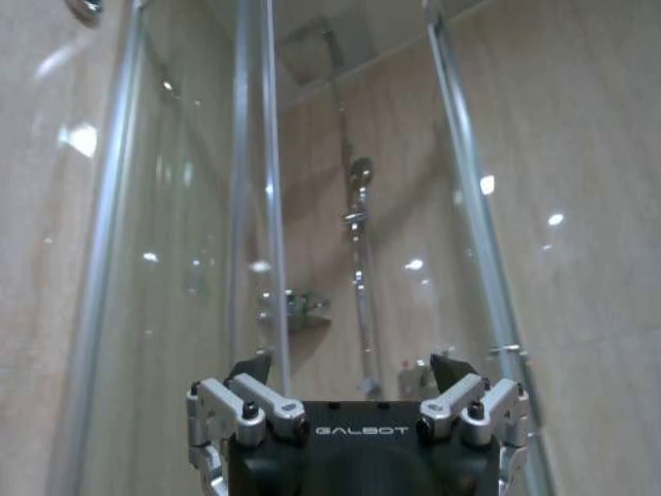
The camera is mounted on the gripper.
### please estimate depth for the spot at pixel 606,150
(Unit: cm) Just the number.
115.8

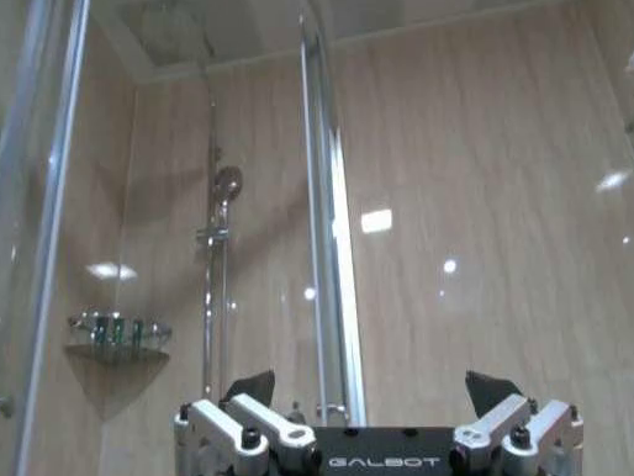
### please estimate depth for the spot at pixel 627,204
(Unit: cm) Just the number.
132.2

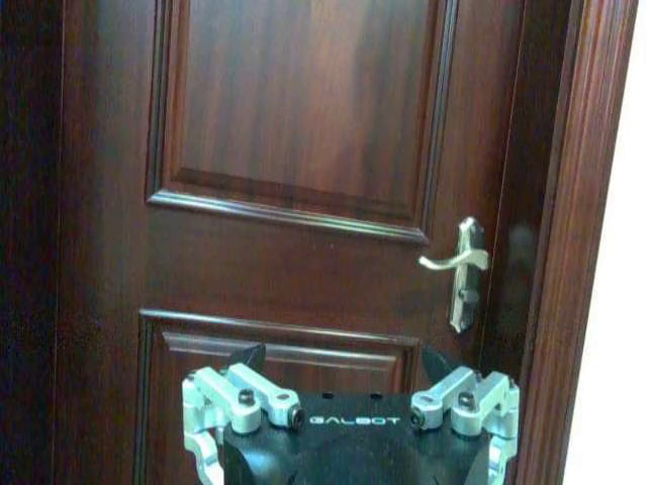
### please estimate depth for the spot at pixel 267,213
(Unit: cm) Just the number.
53.7

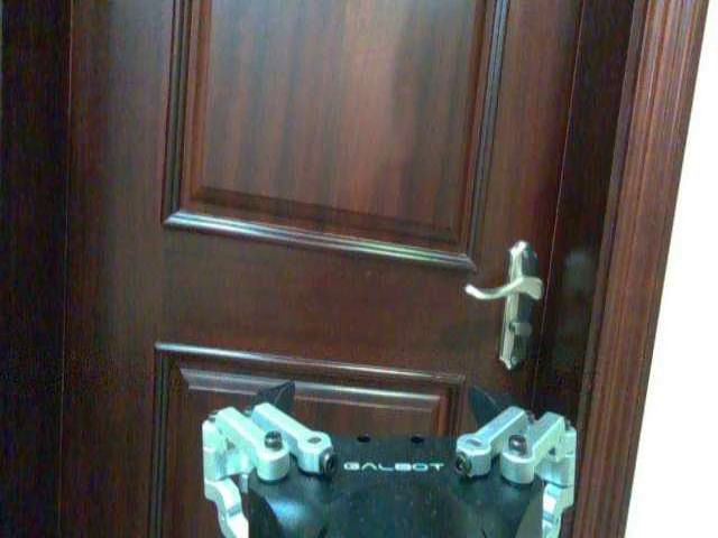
### please estimate depth for the spot at pixel 588,266
(Unit: cm) Just the number.
49.9

